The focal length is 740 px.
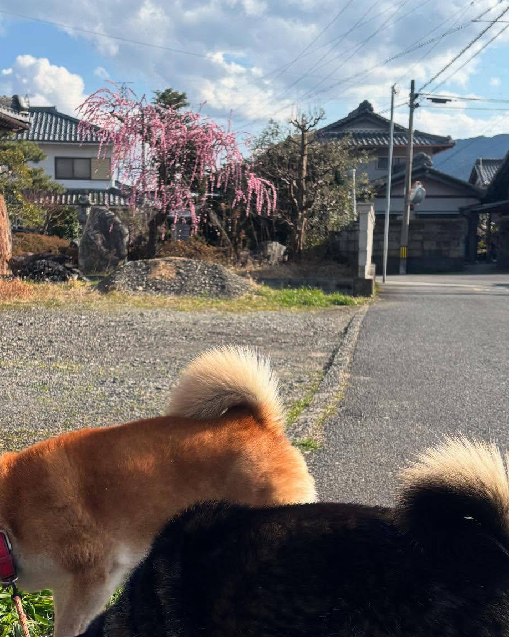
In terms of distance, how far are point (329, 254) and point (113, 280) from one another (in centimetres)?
1028

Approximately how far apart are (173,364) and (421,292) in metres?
14.3

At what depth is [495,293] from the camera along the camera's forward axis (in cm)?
2124

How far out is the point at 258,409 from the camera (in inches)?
119

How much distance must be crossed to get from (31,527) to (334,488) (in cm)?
232

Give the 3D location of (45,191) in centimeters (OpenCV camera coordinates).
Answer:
(-930, -563, 3252)

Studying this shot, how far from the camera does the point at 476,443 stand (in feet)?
7.59

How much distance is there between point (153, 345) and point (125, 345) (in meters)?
0.35

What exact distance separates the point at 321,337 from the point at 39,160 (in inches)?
881

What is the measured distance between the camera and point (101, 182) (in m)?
42.9

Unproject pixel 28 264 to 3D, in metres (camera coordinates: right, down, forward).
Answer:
(-5.42, -1.29, 17.46)

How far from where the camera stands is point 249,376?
2965 mm

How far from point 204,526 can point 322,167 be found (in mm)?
23668

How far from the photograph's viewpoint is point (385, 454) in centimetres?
519

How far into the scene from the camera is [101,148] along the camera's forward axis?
22.2 metres

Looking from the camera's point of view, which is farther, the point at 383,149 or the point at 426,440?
the point at 383,149

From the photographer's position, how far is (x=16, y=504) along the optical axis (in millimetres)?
2524

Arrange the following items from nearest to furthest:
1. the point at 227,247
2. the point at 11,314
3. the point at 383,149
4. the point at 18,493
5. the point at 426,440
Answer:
1. the point at 18,493
2. the point at 426,440
3. the point at 11,314
4. the point at 227,247
5. the point at 383,149

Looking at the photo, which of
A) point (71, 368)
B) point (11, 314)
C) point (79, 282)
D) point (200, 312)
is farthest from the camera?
point (79, 282)

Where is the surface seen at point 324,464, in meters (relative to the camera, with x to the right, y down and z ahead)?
(0.46, 0.97, 4.94)

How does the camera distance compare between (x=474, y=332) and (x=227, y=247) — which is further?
(x=227, y=247)

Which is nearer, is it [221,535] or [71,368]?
[221,535]

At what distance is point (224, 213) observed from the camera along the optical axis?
23847mm
